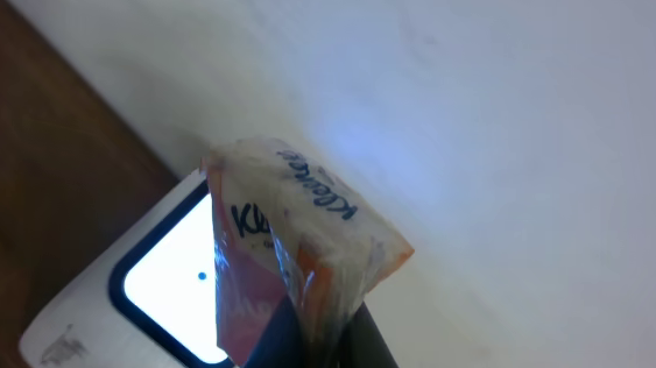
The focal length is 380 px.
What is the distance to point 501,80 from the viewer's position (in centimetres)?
17.6

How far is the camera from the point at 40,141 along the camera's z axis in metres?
0.238

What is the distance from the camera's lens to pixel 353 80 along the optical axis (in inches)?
8.02

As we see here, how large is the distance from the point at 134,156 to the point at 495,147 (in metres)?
0.244

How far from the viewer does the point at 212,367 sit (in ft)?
0.571

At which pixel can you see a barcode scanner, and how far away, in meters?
(140, 302), 0.166 meters

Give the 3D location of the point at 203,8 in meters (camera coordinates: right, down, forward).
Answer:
(-0.074, -0.104, 0.219)

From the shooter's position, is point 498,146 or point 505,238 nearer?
point 498,146

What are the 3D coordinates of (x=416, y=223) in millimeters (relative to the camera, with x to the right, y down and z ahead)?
(53, 23, 229)

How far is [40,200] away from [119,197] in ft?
0.147

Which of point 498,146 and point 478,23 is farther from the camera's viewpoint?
point 498,146

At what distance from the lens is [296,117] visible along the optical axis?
22.8 cm

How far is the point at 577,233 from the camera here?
0.193 m

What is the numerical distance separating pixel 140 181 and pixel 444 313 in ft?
0.758

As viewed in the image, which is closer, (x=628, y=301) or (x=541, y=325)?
(x=628, y=301)

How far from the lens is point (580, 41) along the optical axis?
15.7 cm

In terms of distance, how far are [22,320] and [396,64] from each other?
0.760ft

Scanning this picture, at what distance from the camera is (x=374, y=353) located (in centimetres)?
6.6
